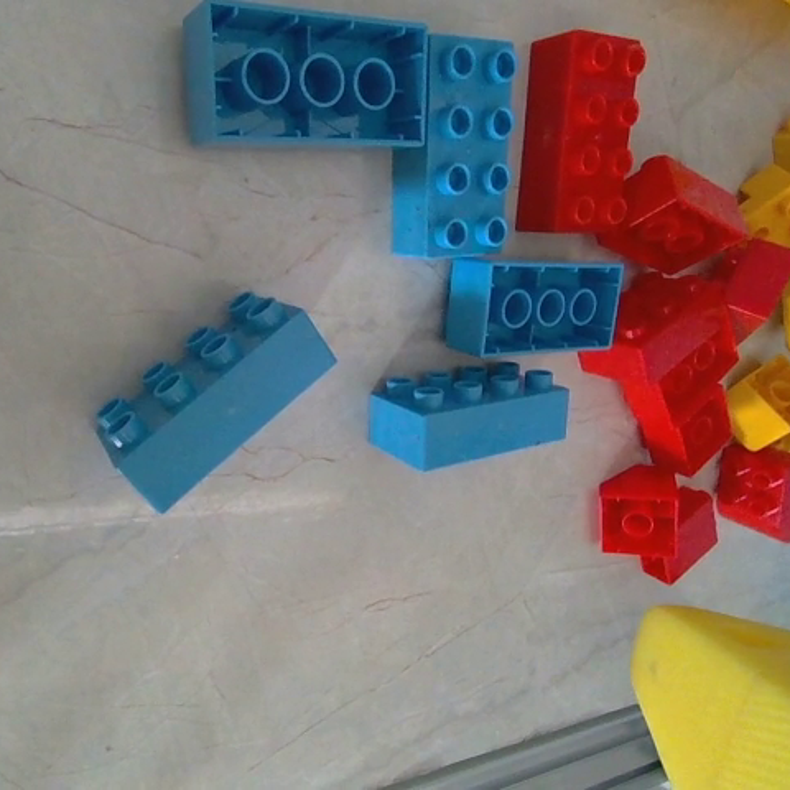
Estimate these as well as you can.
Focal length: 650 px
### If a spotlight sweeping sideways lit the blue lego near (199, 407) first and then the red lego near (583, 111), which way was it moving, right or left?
Right.

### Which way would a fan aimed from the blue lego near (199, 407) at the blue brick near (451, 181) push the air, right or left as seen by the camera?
Right.

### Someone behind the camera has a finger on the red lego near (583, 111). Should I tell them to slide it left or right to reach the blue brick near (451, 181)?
Left.

